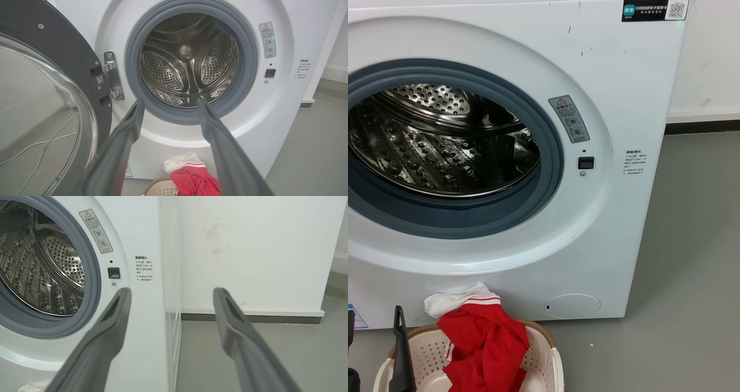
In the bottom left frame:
How far does the spot at pixel (31, 275) sit from the spot at pixel (224, 234) in meters? -> About 0.775 m
Distance from camera to the spot at pixel (271, 326) minus distance to the spot at pixel (285, 224): what is it in meters? -> About 0.178 m
the depth at the spot at pixel (31, 275) in meters? -> About 0.713 m
Need the closer of the spot at pixel (70, 228) and the spot at pixel (295, 309) to the camera. -> The spot at pixel (70, 228)
The spot at pixel (224, 234) is less than 1.6 m from camera, true? -> Yep
Can you measure the spot at pixel (271, 326) to the spot at pixel (295, 309) in meters? -> About 0.141 m
The spot at pixel (271, 275) closer than 1.7 m to the lens? -> Yep
